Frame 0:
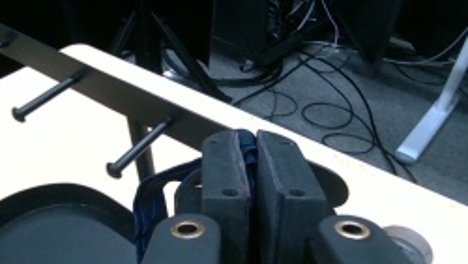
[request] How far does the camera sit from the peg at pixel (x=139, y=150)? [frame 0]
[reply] It's about 7 in away.
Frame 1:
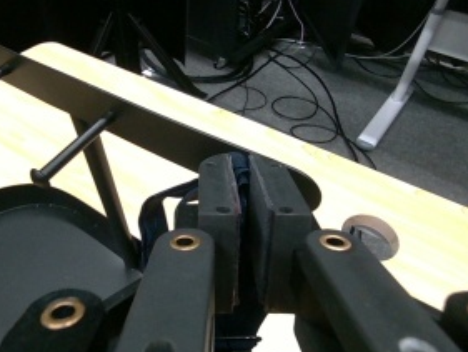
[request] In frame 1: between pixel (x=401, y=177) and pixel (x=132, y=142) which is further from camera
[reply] Farther: pixel (x=401, y=177)
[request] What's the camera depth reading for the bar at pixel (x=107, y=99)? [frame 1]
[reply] About 6 in.
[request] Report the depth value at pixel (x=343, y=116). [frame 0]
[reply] Roughly 61 in from the viewpoint.
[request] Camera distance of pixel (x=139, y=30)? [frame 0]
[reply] 60 in.
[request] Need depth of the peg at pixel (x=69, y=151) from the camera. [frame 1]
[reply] It's 5 in away.
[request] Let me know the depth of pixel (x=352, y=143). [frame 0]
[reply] I'd say 57 in.
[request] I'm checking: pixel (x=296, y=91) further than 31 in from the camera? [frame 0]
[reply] Yes
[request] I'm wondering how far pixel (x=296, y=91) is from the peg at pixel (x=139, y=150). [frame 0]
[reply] approx 60 in
